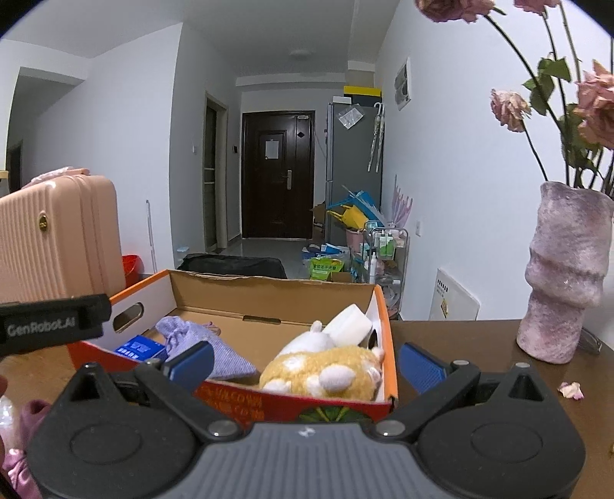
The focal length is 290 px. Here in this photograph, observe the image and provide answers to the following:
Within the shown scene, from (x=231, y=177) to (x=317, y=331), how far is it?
428.2 cm

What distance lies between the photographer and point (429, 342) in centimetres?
36.8

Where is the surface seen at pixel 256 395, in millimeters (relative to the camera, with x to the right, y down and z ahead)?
(-35, 81, 181)

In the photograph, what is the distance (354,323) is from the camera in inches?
12.32

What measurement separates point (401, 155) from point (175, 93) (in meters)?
2.145

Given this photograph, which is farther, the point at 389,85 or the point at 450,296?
the point at 389,85

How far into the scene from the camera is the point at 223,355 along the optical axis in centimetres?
28.3

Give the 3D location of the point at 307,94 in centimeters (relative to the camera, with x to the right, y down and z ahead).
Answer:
(-0.3, -292.4, 390.6)

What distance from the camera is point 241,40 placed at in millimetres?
2416

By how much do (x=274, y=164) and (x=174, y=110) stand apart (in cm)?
231.8

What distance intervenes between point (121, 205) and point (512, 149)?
309.2 cm

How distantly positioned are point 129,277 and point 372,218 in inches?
92.03

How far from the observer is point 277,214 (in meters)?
4.633

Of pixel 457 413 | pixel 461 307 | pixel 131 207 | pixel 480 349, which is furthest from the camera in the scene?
pixel 131 207

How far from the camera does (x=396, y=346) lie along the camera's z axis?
14.17 inches

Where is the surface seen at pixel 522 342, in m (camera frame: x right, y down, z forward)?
(0.318, 0.096, 0.327)

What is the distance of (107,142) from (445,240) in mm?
3143

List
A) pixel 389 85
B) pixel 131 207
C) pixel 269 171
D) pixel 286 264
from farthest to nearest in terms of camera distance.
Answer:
pixel 269 171, pixel 286 264, pixel 131 207, pixel 389 85

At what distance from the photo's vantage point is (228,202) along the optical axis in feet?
13.186

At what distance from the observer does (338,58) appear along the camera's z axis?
9.843 feet

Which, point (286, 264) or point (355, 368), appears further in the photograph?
point (286, 264)

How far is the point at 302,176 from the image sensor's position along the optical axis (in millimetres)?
4413

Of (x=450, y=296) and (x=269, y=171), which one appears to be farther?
(x=269, y=171)
